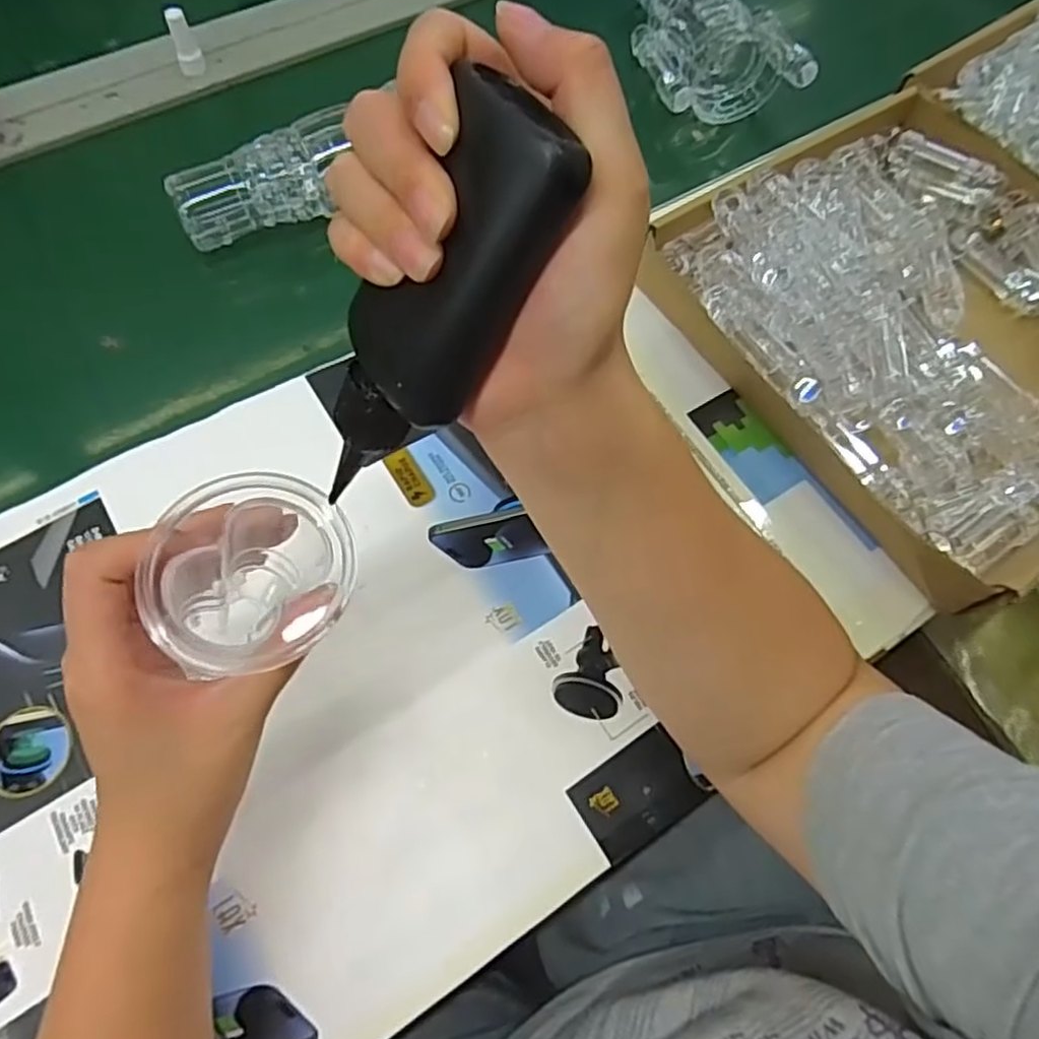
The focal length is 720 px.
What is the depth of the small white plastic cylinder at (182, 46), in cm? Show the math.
Edges: (174, 6), (196, 77)
True size ≈ 6.1 cm
Size in the image = √((196 − 174)² + (77 − 6)²) = 74 px
Distance from the camera = focal length × true size / size in the image = 720 × 6.1 / 74 = 59.4 cm
